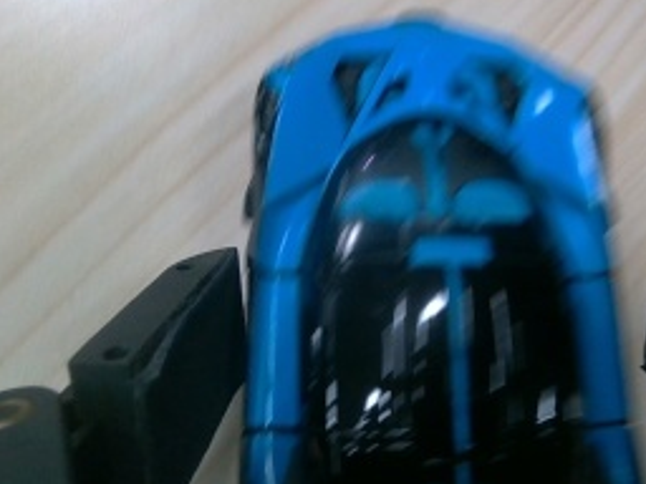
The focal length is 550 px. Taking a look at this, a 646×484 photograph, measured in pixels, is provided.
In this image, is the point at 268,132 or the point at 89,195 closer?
the point at 268,132

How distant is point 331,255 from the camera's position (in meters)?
0.083

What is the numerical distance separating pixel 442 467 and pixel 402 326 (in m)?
0.020

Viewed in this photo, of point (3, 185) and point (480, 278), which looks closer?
point (480, 278)

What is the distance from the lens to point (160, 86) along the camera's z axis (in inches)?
5.28

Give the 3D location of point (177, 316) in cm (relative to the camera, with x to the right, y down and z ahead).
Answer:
(-1.9, 1.0, 7.5)

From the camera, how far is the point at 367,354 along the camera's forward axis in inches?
2.97

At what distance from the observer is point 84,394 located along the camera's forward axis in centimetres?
6.5

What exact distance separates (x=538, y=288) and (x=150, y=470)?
0.057 m

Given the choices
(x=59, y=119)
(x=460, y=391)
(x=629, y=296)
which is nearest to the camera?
(x=460, y=391)

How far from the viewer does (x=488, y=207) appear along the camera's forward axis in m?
0.082

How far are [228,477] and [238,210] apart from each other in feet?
0.177

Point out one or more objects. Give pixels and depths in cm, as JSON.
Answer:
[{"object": "blue toy car", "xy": [437, 293], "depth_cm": 7.7}]

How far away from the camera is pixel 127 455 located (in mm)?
65

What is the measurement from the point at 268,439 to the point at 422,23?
72mm

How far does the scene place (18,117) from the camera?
13.3 cm

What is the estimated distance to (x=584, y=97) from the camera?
89 millimetres

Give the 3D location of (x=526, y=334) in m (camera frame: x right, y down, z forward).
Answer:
(0.029, 0.013, 0.076)
